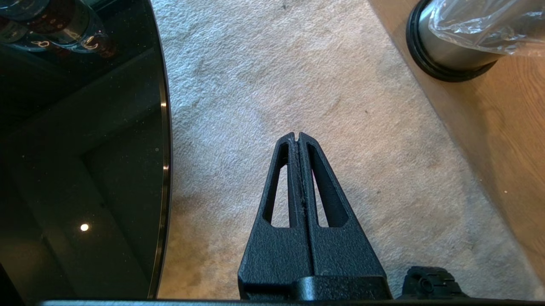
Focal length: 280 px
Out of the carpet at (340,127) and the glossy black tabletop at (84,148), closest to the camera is the glossy black tabletop.
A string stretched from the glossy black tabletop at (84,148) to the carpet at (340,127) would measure 540 mm.
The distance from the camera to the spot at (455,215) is 646 mm.
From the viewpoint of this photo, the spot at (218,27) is 656 mm away.
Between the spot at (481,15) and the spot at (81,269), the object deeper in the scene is the spot at (481,15).
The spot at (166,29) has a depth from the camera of 653 mm.
